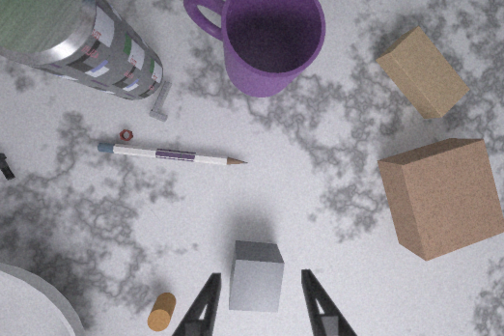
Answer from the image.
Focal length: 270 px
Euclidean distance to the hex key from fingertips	18.2 cm
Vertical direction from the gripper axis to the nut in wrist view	up
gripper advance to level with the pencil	12.8 cm
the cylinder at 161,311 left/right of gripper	left
